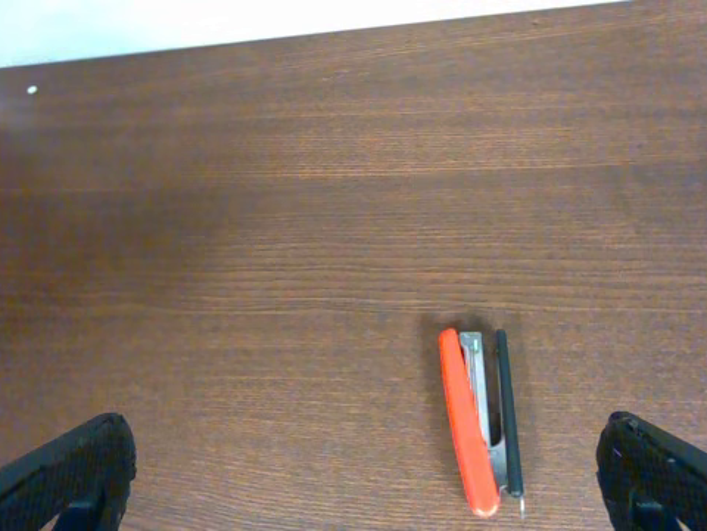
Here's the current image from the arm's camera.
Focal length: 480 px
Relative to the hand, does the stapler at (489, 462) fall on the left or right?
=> right
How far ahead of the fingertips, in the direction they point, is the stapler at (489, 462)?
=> approx. 0.119 m
